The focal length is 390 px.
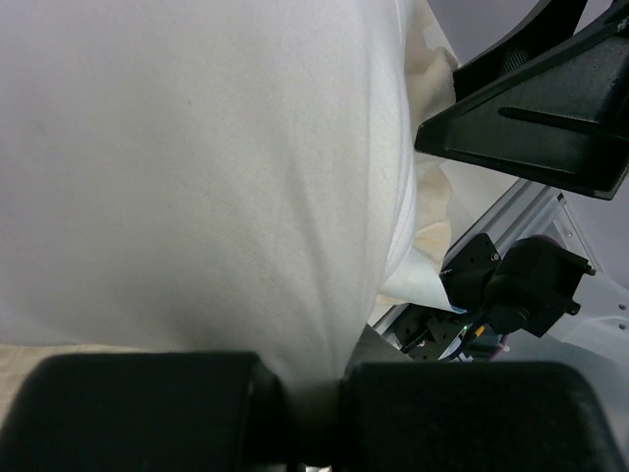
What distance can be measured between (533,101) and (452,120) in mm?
31

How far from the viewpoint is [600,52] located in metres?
0.14

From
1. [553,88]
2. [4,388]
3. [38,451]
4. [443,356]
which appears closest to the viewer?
[38,451]

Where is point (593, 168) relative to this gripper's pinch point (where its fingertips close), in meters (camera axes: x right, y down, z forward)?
(0.113, -0.047, 0.006)

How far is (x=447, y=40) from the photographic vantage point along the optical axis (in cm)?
59.2

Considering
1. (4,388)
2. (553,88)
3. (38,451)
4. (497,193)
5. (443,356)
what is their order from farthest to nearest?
(497,193) → (443,356) → (4,388) → (553,88) → (38,451)

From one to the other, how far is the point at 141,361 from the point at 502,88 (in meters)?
0.16

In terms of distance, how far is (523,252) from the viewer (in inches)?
14.94

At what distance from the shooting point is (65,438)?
1.19 inches

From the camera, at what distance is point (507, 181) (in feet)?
1.88

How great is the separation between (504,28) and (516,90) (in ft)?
1.64

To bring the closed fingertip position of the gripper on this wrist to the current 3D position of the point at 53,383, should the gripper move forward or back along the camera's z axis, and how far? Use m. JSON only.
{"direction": "back", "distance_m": 0.116}

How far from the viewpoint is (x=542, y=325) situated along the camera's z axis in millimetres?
361

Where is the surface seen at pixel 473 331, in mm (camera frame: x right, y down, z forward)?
(198, 122, 495)

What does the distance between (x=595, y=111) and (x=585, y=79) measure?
13 millimetres

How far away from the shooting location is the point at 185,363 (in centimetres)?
3.4

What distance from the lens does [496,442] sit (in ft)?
0.10

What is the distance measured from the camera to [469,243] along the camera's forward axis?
0.51 meters

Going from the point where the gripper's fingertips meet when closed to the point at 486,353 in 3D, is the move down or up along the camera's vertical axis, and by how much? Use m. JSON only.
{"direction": "down", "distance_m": 0.131}

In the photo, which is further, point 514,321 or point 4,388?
point 514,321

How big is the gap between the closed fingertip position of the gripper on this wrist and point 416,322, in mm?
328

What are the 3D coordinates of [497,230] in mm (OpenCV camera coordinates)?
(253, -10, 545)

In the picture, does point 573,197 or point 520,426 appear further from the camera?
point 573,197

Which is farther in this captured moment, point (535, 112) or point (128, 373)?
point (535, 112)

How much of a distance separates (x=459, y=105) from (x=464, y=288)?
319 millimetres

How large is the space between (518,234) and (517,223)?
16 mm

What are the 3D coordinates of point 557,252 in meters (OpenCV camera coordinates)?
(0.228, 0.014, 0.367)
